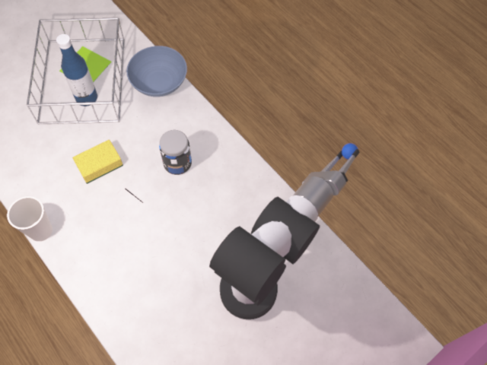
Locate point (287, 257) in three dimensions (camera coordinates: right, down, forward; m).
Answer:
(0.089, 0.153, 1.141)

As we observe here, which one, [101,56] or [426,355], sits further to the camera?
[101,56]

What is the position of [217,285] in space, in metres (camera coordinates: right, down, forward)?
(-0.060, 0.235, 1.278)

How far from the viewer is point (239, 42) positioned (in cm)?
269.6

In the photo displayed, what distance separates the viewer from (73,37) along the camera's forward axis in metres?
1.590

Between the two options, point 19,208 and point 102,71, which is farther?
point 102,71

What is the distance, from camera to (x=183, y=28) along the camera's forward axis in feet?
8.956

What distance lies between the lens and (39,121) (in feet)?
4.786

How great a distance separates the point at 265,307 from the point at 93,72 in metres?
0.799

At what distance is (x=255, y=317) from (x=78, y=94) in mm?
721

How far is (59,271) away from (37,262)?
99.2 centimetres

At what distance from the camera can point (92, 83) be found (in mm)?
1445

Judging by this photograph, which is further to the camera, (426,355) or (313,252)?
(313,252)

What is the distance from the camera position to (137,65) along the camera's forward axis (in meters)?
1.513

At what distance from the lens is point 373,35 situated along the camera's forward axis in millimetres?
2731

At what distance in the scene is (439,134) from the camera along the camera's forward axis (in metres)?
2.485

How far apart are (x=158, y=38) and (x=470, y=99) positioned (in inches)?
58.71
